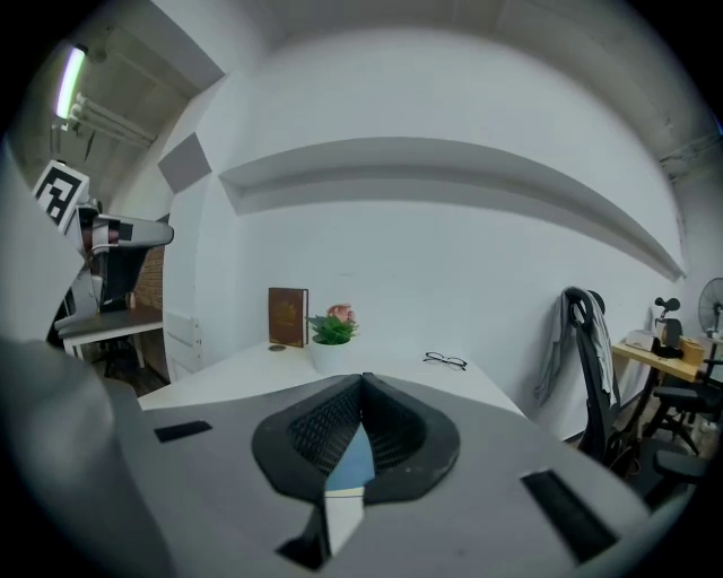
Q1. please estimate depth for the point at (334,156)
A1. Maybe 20.6 in.

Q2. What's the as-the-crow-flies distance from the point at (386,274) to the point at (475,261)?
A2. Straight line: 12.9 in.

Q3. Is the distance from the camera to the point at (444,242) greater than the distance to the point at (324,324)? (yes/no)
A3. Yes

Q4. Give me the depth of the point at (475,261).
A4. I'd say 21.6 in.

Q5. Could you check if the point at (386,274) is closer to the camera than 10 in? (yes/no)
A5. No

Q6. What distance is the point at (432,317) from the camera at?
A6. Looks like 22.7 in.

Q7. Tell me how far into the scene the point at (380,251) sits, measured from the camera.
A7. Roughly 23.5 in.

